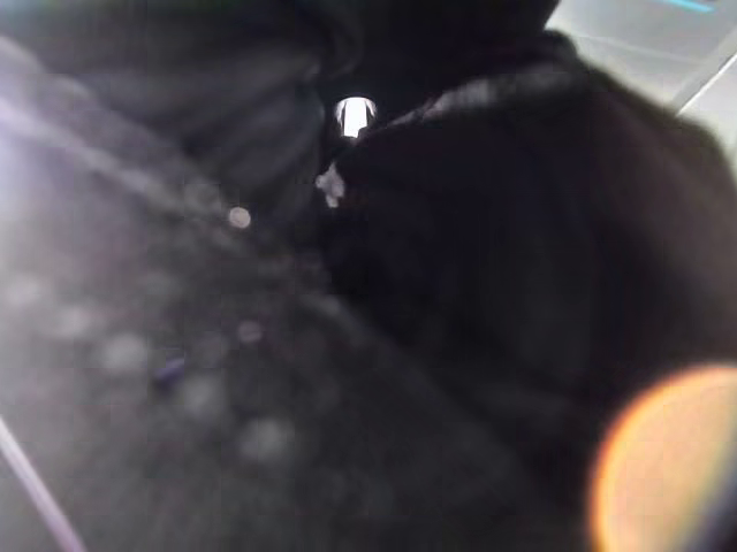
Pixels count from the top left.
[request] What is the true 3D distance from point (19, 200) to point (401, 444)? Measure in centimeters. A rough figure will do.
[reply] 10
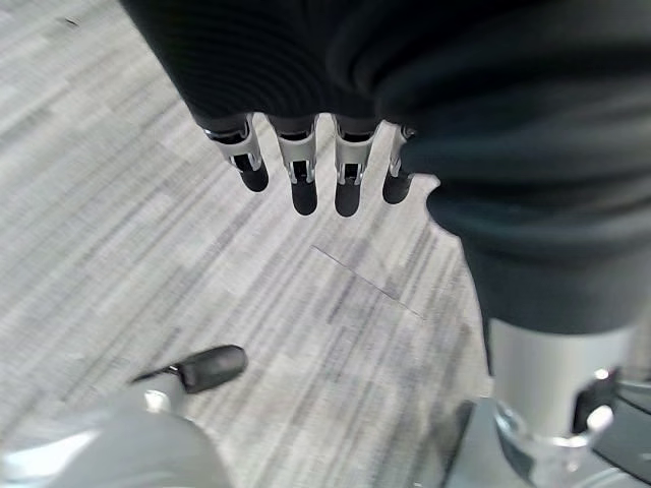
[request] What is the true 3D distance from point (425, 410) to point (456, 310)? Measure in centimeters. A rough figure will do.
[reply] 20
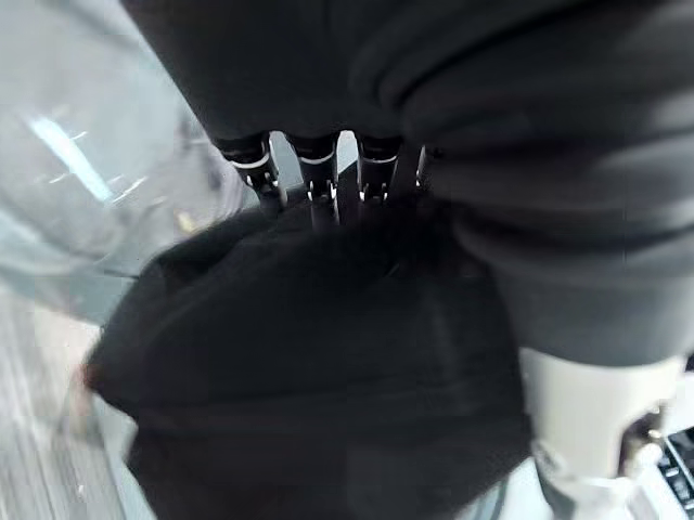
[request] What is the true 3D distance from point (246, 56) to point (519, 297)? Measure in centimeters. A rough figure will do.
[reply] 7
